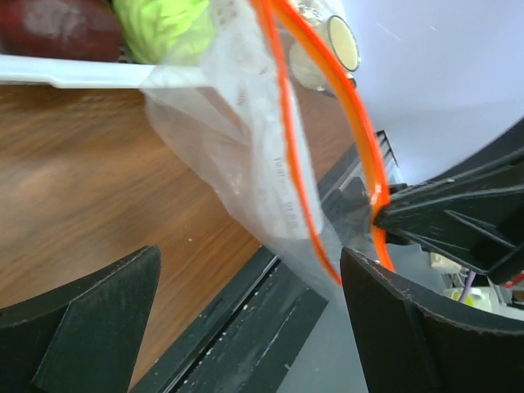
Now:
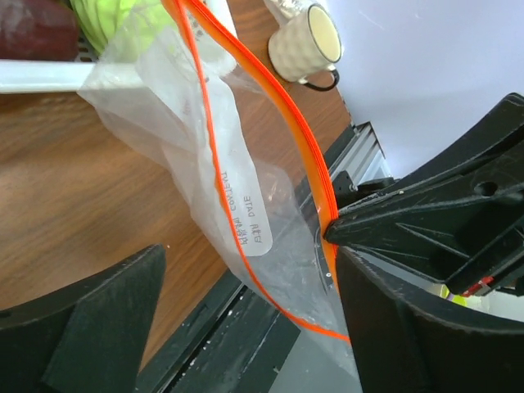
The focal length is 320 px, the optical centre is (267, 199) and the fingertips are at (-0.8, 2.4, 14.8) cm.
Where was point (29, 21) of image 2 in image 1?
[83, 26]
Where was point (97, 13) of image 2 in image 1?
[139, 19]
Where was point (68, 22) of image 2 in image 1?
[114, 27]
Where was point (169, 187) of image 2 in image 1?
[193, 184]
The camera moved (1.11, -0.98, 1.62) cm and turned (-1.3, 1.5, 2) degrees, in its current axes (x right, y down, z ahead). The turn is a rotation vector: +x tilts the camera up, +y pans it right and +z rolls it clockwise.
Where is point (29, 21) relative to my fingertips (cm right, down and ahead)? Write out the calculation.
Match in image 1: (83, 26)
Lens distortion: small
Corrected for the turn = (83, 26) rotated by (1.3, -1.5, -2) degrees = (63, 21)
Disparity in x = 63 - 29 = 34 px
Pixels from centre = 63 - 267 = -204 px
Depth = (focal length * move right - pixels from centre * move ahead) / disparity = (320 * 1.11 - (-204) * 1.62) / 34 = (355.2 - (-330.48)) / 34 = 685.68 / 34 = 20.2 cm
Right of the camera ~ -15.2 cm
Down from the camera ~ -11.4 cm
Offset = (right, down, depth) - fingertips = (-15.2, -11.4, 20.2) - (-0.8, 2.4, 14.8) = (-14.4, -13.8, 5.4) cm
Between the fingers? no
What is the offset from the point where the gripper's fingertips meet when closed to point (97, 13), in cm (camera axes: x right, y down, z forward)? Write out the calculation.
Match in image 1: (139, 19)
Lens distortion: small
Corrected for the turn = (139, 19) rotated by (1.3, -1.5, -2) degrees = (121, 12)
Disparity in x = 121 - 97 = 24 px
Pixels from centre = 121 - 267 = -146 px
Depth = (focal length * move right - pixels from centre * move ahead) / disparity = (320 * 1.11 - (-146) * 1.62) / 24 = (355.2 - (-236.52)) / 24 = 591.72 / 24 = 24.7 cm
Right of the camera ~ -13.3 cm
Down from the camera ~ -14.5 cm
Offset = (right, down, depth) - fingertips = (-13.3, -14.5, 24.7) - (-0.8, 2.4, 14.8) = (-12.5, -16.9, 9.9) cm
Between the fingers? no
